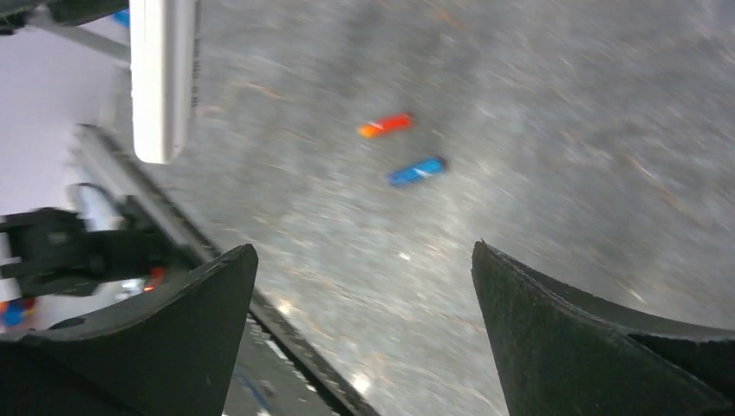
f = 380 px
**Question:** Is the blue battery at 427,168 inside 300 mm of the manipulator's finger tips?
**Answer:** yes

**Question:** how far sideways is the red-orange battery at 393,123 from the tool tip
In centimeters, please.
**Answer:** That's 2.4 cm to the right.

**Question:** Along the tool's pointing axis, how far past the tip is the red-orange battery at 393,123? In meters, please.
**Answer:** The red-orange battery at 393,123: 0.153 m.

